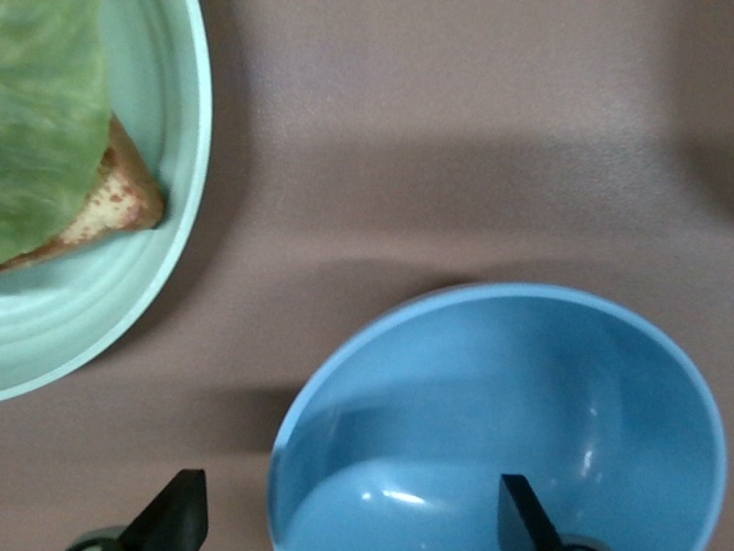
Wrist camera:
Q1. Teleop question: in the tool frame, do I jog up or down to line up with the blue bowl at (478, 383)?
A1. Up

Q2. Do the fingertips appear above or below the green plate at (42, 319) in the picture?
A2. Below

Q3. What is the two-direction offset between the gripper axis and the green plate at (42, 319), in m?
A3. Left: 0.108 m and up: 0.059 m

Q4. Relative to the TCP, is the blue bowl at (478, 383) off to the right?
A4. Yes

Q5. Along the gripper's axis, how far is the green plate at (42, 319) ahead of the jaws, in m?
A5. 0.011 m

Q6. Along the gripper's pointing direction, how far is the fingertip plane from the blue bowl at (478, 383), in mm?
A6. 28 mm

